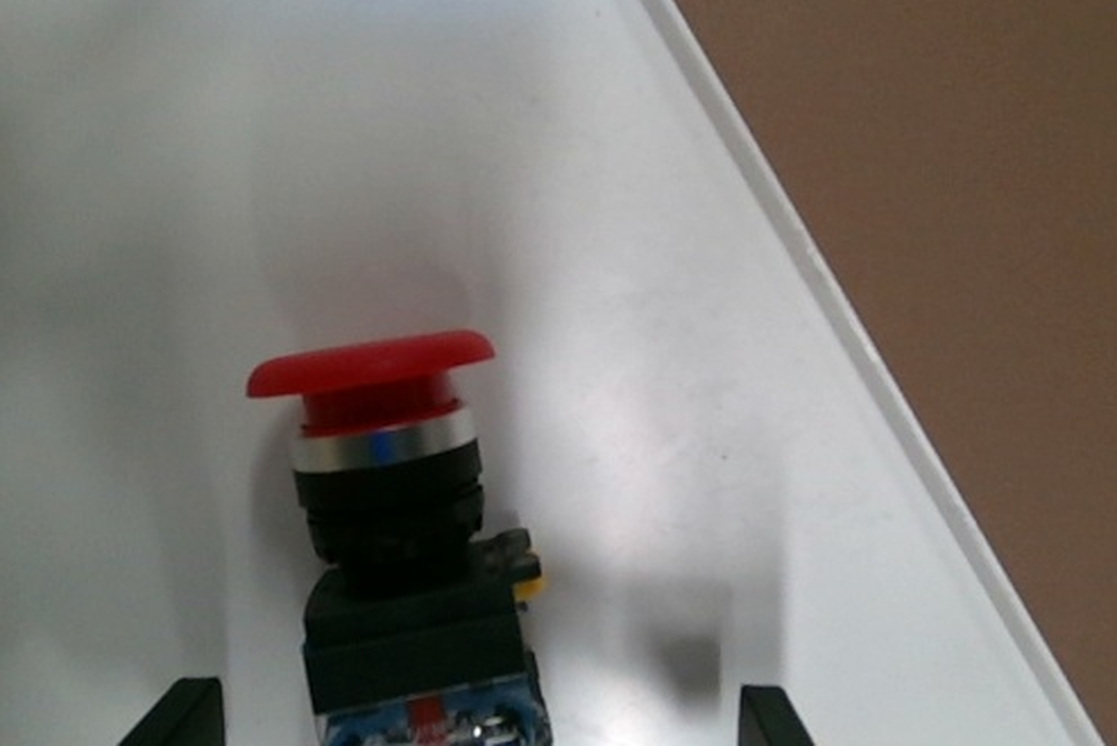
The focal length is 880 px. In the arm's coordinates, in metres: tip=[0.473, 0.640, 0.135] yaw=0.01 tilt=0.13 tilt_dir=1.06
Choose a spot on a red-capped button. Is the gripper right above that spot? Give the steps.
Red-capped button: pixel (397, 563)
Where the gripper would land: (489, 706)
Offset right in the image ≈ -0.014 m
Offset up in the image ≈ 0.032 m
Image right, in the arm's axes = (cos(yaw), sin(yaw)) = (cos(0.01), sin(0.01)) = (1.000, 0.010)
Image up, in the arm's axes = (-sin(yaw), cos(yaw)) = (-0.010, 1.000)
Move = offset right × image right + offset up × image up = -0.014 × (1.000, 0.010) + 0.032 × (-0.010, 1.000) = (-0.014, 0.032) m
Goal = tip + move = (0.473, 0.640) + (-0.014, 0.032) = (0.459, 0.672) m
Length of the move = √((-0.014)² + 0.032²) = 0.035 m
Lined up (within 0.02 m)? 0.035 ≥ 0.02, so no
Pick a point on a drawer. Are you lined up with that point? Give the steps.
Drawer: pixel (89, 177)
Where the gripper would land: (489, 706)
Offset right in the image ≈ -0.070 m
Offset up in the image ≈ 0.098 m
Image right, in the arm's axes = (cos(yaw), sin(yaw)) = (cos(0.01), sin(0.01)) = (1.000, 0.010)
Image up, in the arm's axes = (-sin(yaw), cos(yaw)) = (-0.010, 1.000)
Move = offset right × image right + offset up × image up = -0.070 × (1.000, 0.010) + 0.098 × (-0.010, 1.000) = (-0.071, 0.097) m
Goal = tip + move = (0.473, 0.640) + (-0.071, 0.097) = (0.402, 0.737) m
Length of the move = √((-0.071)² + 0.097²) = 0.120 m
Lined up (within 0.02 m)? 0.120 ≥ 0.02, so no
